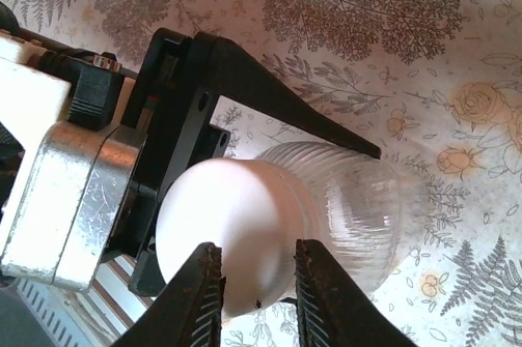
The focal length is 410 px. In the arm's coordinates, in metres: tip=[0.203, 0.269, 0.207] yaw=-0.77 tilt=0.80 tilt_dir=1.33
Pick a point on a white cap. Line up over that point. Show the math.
White cap: at (249, 207)
Going straight down, the gripper lands at: (351, 236)
Offset right in the image ≈ -0.001 m
Offset up in the image ≈ 0.013 m
Image right, in the arm's axes = (cos(yaw), sin(yaw)) = (cos(-0.77), sin(-0.77)) = (0.718, -0.696)
Image up, in the arm's axes = (-sin(yaw), cos(yaw)) = (0.696, 0.718)
Move = offset right × image right + offset up × image up = -0.001 × (0.718, -0.696) + 0.013 × (0.696, 0.718) = (0.008, 0.010) m
Goal = tip + move = (0.203, 0.269) + (0.008, 0.010) = (0.211, 0.279) m
Distance to move = √(0.008² + 0.010²) = 0.013 m
Already lined up (within 0.02 m)? 0.013 < 0.02, so yes
